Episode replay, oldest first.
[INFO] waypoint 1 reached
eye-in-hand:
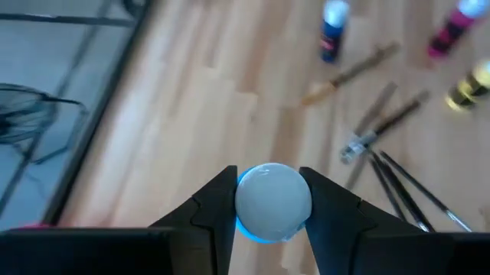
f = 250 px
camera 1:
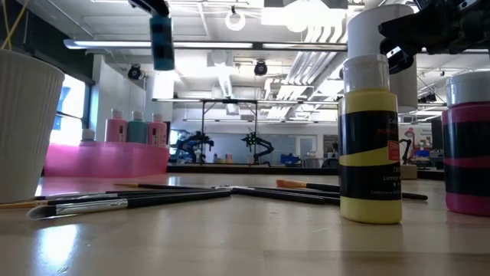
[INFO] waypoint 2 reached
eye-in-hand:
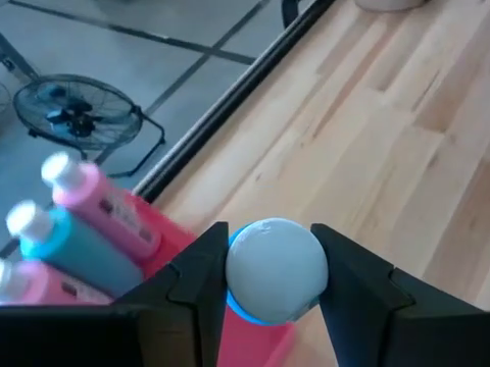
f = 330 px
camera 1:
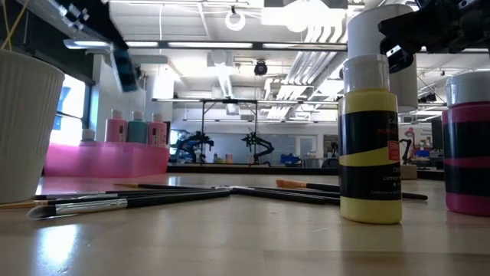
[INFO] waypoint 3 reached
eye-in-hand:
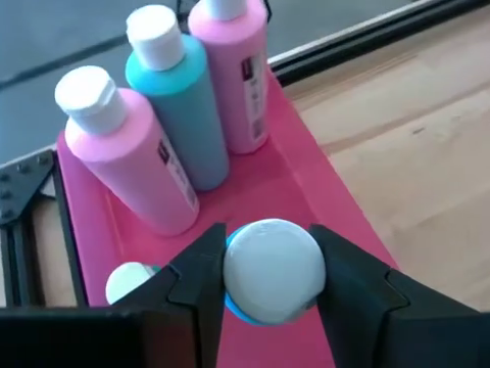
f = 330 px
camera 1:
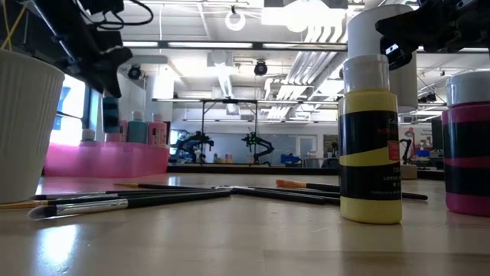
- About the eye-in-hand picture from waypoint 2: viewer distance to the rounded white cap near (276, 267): 8.5 centimeters
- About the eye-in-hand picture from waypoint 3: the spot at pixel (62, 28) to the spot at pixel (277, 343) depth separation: 149.4 centimeters
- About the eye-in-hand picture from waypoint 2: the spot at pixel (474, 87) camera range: 42.1 centimeters
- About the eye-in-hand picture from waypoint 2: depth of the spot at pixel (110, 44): 275.4 centimeters
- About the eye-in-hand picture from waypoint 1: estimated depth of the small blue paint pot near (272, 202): 8.5 centimeters
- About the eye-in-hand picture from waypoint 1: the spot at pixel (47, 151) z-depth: 158.3 centimeters
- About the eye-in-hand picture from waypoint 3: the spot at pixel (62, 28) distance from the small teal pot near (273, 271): 210.5 centimeters
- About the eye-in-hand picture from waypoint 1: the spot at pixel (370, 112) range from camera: 36.7 centimeters
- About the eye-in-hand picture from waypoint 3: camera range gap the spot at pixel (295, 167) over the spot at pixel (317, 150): 6.2 centimeters
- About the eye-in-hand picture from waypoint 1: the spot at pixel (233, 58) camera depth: 45.2 centimeters
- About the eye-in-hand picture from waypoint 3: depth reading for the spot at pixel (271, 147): 31.8 centimeters
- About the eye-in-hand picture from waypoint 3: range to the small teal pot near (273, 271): 8.6 centimeters
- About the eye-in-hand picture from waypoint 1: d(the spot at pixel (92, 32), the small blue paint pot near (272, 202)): 234.1 centimeters
